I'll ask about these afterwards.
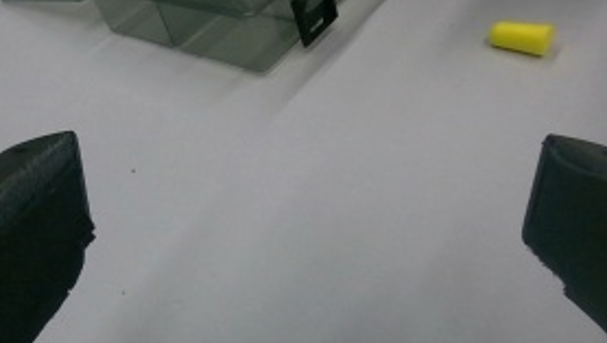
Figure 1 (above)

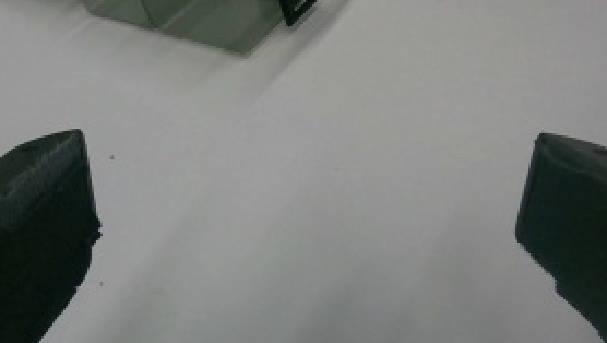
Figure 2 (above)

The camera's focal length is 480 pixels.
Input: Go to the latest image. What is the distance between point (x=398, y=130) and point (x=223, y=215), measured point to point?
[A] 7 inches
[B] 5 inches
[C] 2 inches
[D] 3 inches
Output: D
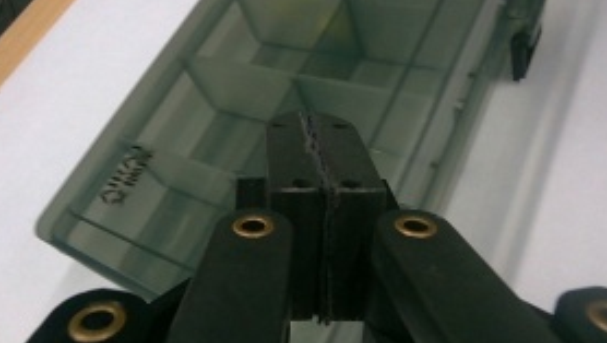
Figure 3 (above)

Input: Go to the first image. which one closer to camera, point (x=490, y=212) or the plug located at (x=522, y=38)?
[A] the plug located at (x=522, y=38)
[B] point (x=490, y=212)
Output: B
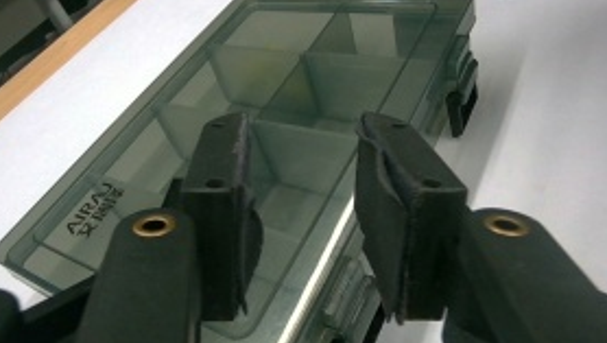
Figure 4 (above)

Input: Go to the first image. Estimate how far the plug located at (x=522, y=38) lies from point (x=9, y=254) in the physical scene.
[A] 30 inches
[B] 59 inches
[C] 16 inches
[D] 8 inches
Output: D
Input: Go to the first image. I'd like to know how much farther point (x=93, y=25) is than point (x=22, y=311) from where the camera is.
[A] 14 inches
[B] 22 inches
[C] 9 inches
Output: C
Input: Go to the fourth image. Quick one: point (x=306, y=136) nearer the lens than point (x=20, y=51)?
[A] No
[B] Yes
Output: B
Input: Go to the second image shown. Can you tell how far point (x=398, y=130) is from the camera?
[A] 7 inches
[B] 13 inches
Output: A
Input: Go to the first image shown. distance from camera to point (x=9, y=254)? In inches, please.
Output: 3 inches.
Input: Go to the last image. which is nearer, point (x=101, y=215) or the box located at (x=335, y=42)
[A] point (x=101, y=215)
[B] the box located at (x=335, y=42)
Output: A
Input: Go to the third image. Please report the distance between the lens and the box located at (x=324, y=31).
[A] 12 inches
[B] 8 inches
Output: B
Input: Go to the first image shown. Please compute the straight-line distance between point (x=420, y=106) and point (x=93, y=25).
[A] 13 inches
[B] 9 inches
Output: B
